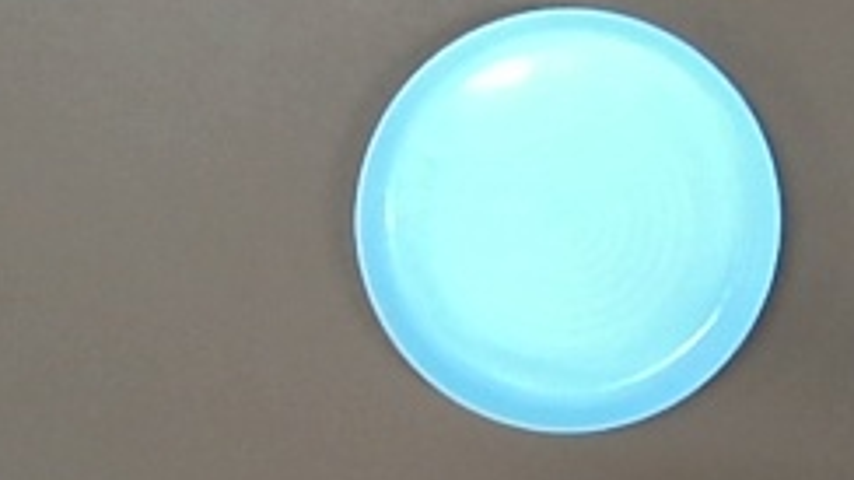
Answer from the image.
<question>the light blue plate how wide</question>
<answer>7.4 in</answer>
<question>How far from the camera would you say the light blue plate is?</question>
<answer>24.1 in</answer>
